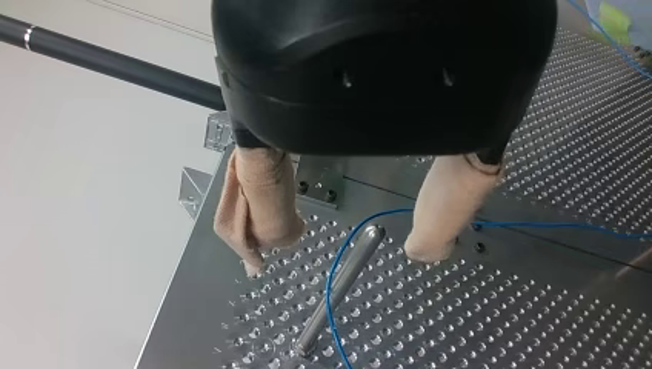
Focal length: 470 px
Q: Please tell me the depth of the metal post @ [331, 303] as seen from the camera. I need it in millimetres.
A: 303 mm
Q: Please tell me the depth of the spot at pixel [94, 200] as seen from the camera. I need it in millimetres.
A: 1239 mm
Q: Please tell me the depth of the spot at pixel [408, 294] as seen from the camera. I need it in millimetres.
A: 434 mm
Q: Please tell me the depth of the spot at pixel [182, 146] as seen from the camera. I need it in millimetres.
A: 1453 mm
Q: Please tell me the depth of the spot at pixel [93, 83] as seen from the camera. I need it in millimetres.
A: 1504 mm
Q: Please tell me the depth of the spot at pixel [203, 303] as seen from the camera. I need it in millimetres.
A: 366 mm
